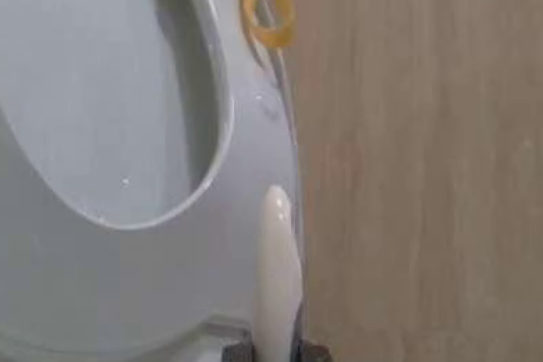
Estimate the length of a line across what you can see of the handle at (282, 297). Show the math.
Actual size ≈ 1.8 cm
Edges: (258, 296), (303, 299)
Size in pixels = √((303 − 258)² + (299 − 296)²) = 45 px
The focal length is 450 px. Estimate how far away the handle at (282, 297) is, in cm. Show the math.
Depth = focal length × actual size / size in pixels = 450 × 1.8 / 45 = 18.0 cm
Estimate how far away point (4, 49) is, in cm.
32.4
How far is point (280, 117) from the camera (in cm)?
44.0
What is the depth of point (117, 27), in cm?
40.9
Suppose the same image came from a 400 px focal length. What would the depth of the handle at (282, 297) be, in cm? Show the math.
Depth = focal length × actual size / size in pixels = 400 × 1.8 / 45 = 16.0 cm
